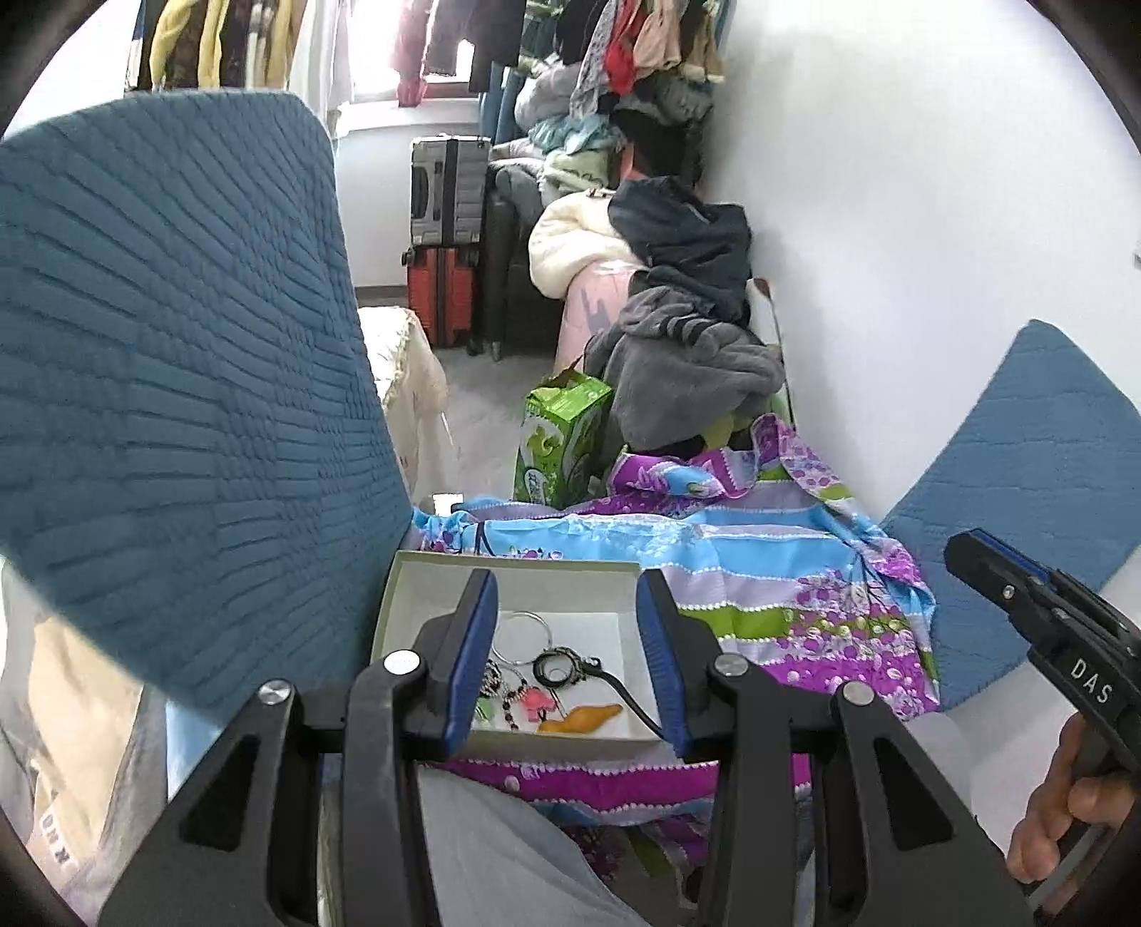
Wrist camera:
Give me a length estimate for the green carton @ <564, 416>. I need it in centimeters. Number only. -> 31.1
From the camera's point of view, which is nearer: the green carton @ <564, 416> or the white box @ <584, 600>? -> white box
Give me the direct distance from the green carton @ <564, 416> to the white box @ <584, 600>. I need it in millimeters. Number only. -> 470
